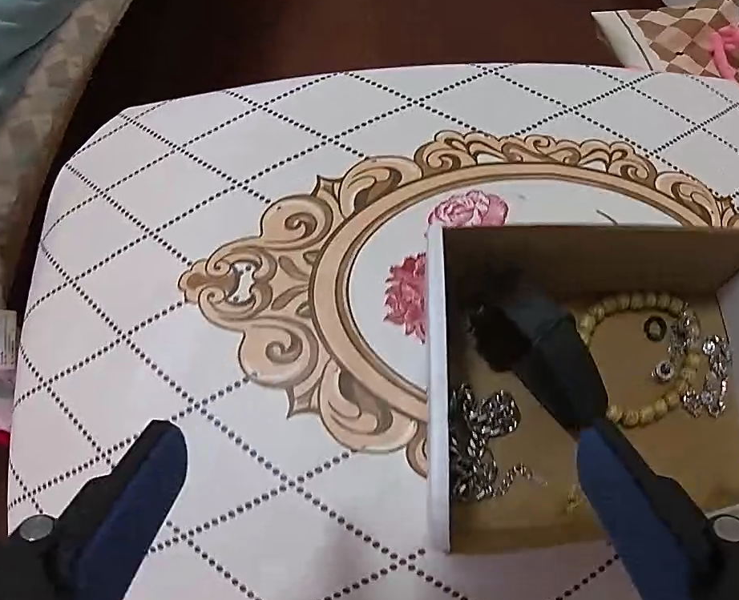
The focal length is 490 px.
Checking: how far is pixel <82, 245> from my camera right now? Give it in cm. Roughly 28.5cm
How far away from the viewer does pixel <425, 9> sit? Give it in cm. Roughly 104.4cm
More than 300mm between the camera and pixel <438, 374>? No
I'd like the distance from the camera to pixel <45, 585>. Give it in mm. Roughly 54mm
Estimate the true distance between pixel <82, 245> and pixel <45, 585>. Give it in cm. Roughly 28.1cm
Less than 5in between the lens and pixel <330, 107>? No
